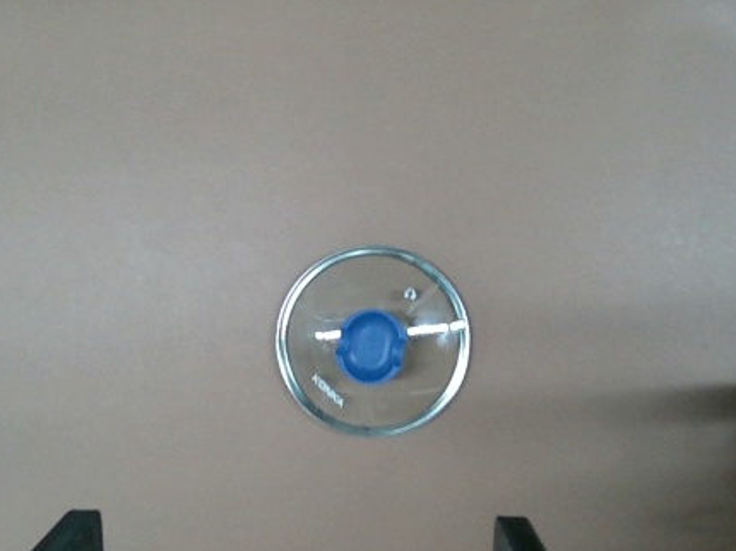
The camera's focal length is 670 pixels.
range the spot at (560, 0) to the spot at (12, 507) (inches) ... 27
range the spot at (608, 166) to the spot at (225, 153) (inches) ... 14
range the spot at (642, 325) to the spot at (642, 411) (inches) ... 3
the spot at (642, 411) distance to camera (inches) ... 23
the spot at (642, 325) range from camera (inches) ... 23
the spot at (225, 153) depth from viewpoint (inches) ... 24
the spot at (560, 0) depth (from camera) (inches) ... 24
